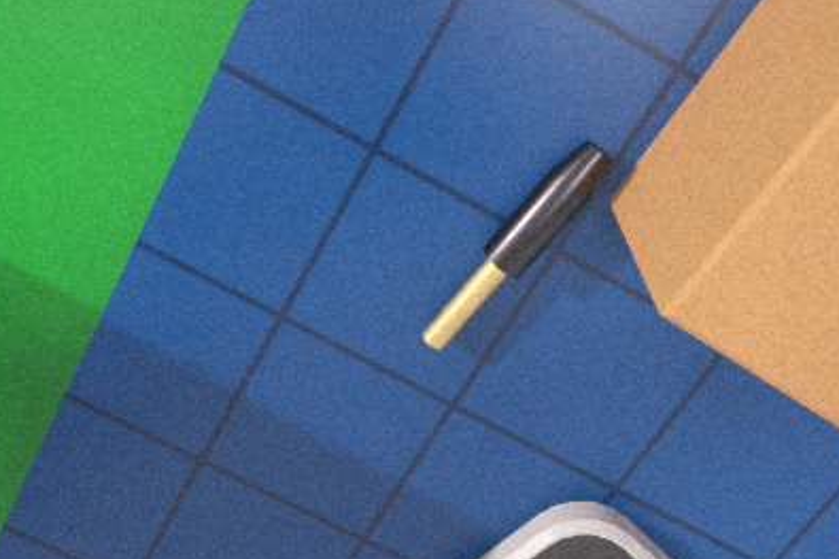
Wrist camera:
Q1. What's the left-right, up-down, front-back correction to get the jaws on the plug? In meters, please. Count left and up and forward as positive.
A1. (-0.020, 0.015, 0.046)

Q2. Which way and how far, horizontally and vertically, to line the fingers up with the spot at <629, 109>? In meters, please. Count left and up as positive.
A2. (-0.035, 0.032)

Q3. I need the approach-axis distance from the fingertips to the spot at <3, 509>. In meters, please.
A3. 0.055

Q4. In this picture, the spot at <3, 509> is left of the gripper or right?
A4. left

